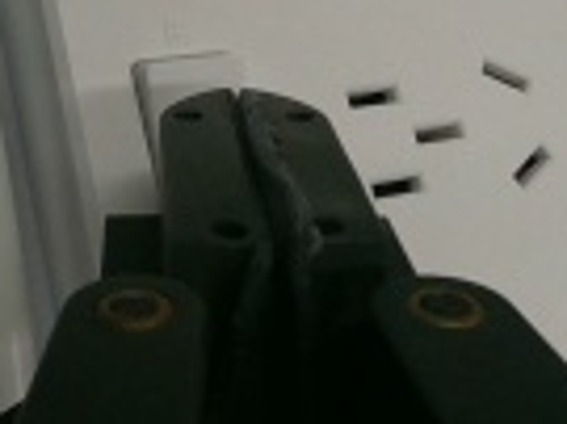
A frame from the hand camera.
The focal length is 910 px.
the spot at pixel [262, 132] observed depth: 9 centimetres
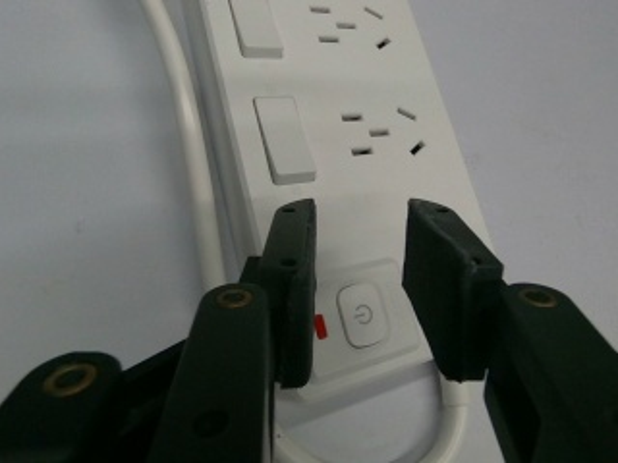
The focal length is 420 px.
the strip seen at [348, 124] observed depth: 14 centimetres
